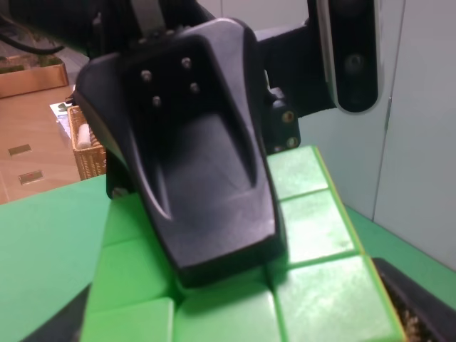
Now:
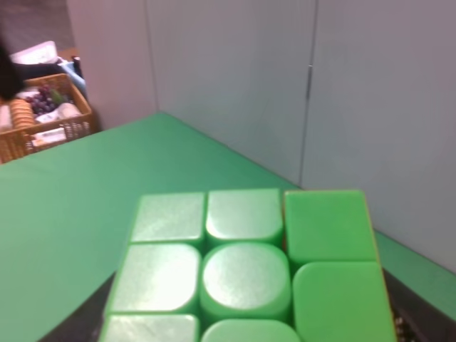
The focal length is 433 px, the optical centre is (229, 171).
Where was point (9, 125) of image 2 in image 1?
[89, 142]
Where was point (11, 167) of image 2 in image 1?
[88, 183]
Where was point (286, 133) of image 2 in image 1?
[360, 164]
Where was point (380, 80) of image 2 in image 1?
out of view
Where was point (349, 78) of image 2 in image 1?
[432, 111]
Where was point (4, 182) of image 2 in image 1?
[85, 197]
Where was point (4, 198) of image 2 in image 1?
[85, 212]
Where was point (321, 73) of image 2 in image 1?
[402, 105]
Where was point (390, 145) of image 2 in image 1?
out of view
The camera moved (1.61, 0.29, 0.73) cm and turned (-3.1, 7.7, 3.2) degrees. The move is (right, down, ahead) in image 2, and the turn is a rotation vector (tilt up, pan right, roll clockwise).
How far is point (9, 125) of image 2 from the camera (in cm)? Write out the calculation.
In image 1: (89, 142)
Lens distortion: small
With the camera's turn undone = (89, 142) rotated by (3.1, -7.7, -3.2) degrees = (18, 126)
Disparity in x = 18 − 9 = 9 px, too small to triangulate
Depth by eye ≈ 109.6 cm
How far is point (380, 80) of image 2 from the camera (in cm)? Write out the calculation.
In image 1: out of view, so can't triangulate
Depth by eye ≈ 44.7 cm
